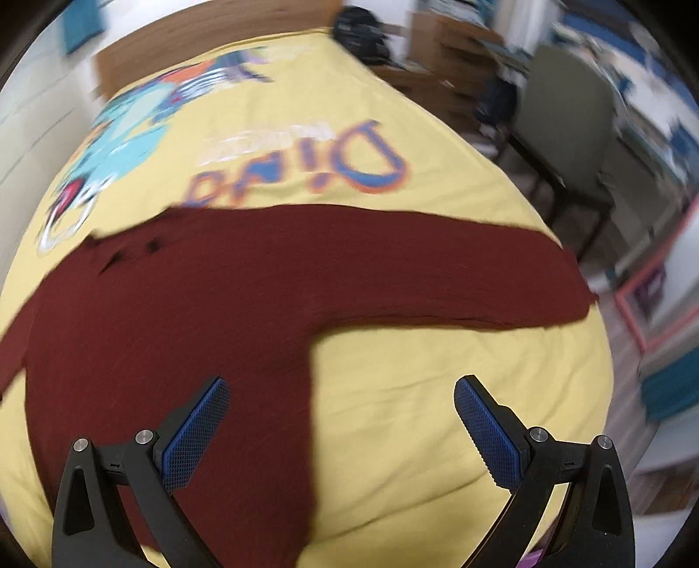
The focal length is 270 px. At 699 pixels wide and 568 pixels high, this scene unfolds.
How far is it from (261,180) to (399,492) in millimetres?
422

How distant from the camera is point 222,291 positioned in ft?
0.844

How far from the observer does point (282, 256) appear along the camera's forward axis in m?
0.278

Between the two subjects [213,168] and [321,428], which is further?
[213,168]

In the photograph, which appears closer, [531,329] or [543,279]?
[531,329]

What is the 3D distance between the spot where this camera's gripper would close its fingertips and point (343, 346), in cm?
12.2

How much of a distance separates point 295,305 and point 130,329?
20.1 cm

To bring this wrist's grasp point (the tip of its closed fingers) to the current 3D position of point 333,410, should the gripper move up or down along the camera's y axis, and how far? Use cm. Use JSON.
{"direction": "down", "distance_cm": 6.1}

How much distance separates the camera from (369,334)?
25.7 cm

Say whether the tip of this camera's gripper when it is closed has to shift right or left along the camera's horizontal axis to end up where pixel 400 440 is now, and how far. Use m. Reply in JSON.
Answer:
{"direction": "right", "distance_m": 0.048}

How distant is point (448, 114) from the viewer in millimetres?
1368

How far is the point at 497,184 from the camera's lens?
0.391m

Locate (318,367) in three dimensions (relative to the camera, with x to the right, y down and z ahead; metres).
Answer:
(-0.024, 0.062, 0.242)

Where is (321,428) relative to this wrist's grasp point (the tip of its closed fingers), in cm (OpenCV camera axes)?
(-2.1, 7.5, 8.7)

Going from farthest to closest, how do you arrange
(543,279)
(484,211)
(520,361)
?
(484,211), (543,279), (520,361)

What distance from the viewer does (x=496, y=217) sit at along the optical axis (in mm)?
344

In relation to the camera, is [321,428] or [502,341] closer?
[321,428]

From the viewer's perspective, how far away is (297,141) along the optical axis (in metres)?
0.432

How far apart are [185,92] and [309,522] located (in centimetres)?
134.8

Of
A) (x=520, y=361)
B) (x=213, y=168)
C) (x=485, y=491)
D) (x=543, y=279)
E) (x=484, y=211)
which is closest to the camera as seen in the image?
(x=485, y=491)

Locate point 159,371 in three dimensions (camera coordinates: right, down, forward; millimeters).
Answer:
(-186, 72, 219)

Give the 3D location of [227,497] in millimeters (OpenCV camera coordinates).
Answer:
(-99, 168, 169)

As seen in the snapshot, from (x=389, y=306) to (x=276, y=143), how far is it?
1.251 ft

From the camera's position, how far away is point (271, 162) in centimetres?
38.9

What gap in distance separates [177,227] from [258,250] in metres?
0.144

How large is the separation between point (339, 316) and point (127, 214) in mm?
417

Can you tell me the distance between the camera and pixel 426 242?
301mm
